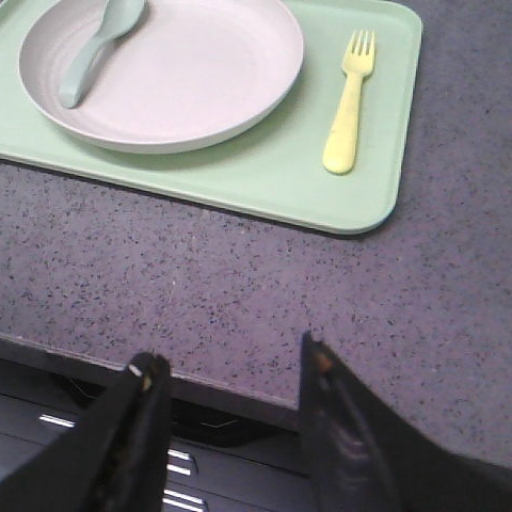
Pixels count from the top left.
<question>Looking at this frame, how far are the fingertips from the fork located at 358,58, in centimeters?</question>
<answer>Looks like 38.8 cm.</answer>
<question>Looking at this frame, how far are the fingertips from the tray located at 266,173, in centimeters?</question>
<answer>Looks like 27.1 cm.</answer>
